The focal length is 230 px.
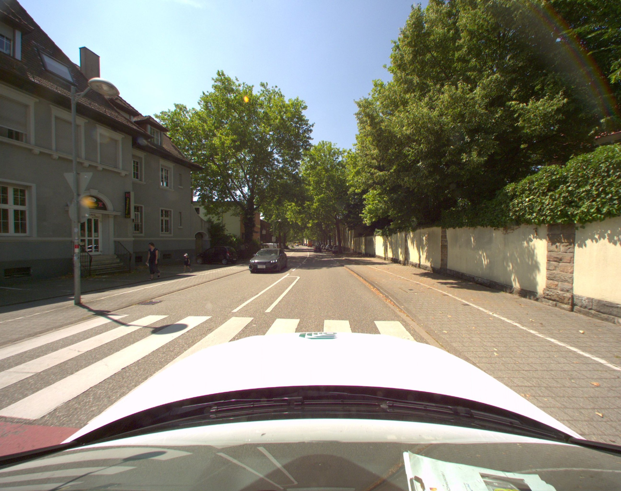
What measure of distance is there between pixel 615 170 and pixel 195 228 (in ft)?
79.5

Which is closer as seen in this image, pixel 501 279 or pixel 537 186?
pixel 537 186

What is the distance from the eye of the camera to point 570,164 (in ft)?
15.1

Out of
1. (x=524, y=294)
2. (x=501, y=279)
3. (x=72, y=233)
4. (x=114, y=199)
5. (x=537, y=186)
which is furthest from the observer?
(x=114, y=199)

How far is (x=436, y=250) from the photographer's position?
449 inches

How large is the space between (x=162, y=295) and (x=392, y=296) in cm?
705

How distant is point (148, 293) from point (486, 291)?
1067 centimetres

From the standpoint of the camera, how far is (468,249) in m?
8.68

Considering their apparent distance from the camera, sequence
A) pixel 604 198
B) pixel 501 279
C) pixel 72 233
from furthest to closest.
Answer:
pixel 72 233 > pixel 501 279 > pixel 604 198

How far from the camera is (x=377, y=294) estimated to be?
7.26 m

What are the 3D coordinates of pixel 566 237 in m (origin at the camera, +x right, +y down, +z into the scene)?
(5.42, -0.13, 5.00)

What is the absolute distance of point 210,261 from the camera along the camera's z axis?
65.0 ft

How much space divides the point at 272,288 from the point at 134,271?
35.4ft

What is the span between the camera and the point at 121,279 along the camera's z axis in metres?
11.1

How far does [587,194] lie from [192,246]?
77.8 ft

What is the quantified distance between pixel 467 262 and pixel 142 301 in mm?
10933

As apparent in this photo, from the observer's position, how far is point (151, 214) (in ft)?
57.3

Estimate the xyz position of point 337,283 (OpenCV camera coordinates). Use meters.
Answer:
(0.90, 1.58, 9.32)

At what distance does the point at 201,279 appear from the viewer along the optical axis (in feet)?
36.2

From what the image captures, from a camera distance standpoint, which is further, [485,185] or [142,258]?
[142,258]

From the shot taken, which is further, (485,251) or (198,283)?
(198,283)

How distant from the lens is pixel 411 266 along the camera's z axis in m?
14.6

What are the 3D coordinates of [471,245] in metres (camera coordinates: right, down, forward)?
(5.73, 0.03, 8.51)
